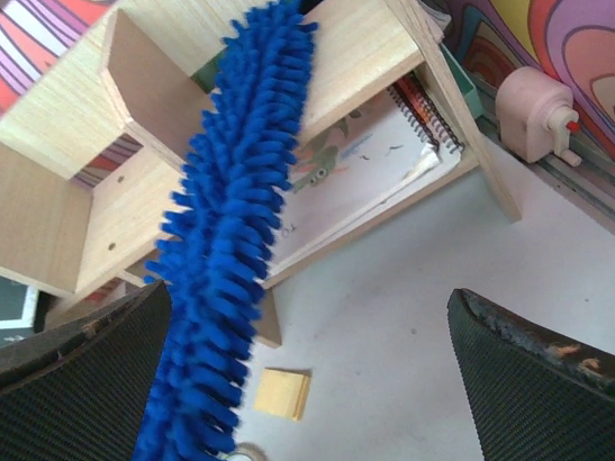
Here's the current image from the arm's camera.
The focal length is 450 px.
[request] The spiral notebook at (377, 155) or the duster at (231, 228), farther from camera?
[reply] spiral notebook
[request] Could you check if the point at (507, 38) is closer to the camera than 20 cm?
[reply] no
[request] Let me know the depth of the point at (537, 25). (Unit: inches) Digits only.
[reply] 16.5
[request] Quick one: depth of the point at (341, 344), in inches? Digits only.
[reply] 20.4
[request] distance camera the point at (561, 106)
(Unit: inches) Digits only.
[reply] 17.4
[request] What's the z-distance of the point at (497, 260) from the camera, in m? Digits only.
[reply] 0.460
